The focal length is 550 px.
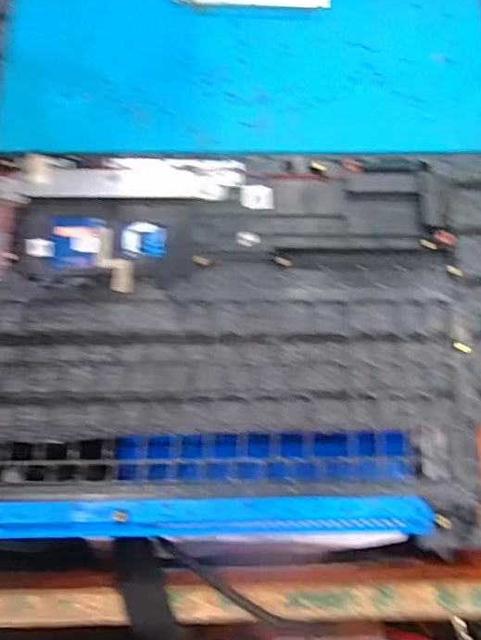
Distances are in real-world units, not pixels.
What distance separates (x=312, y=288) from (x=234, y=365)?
6.9 centimetres

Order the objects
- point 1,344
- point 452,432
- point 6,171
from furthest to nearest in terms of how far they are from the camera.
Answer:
point 6,171, point 1,344, point 452,432

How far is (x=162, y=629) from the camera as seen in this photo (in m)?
0.31

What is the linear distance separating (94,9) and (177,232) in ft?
0.63

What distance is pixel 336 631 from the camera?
375 millimetres

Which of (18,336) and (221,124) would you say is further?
(221,124)

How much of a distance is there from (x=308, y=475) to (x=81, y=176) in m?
0.24

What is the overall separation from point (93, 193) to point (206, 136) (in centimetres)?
8.5

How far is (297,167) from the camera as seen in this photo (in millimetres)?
362

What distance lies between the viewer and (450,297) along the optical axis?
1.082ft

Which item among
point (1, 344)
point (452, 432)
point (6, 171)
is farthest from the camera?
point (6, 171)

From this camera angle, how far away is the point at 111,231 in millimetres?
354

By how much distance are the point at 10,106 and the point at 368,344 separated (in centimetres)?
29.1

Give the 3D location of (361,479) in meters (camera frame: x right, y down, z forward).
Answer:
(0.069, 0.090, 0.303)

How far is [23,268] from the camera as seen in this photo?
0.35 metres

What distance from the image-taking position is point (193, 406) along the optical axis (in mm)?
322

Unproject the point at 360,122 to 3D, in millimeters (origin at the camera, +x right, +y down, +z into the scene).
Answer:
(84, -138, 374)

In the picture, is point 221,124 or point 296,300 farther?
point 221,124

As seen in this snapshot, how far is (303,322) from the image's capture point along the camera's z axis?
1.097ft

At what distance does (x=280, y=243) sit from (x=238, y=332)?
6.4 centimetres

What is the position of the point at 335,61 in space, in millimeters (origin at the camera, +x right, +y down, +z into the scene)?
(69, -188, 390)

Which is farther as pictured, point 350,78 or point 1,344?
point 350,78

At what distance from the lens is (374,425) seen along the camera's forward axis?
31.2 centimetres
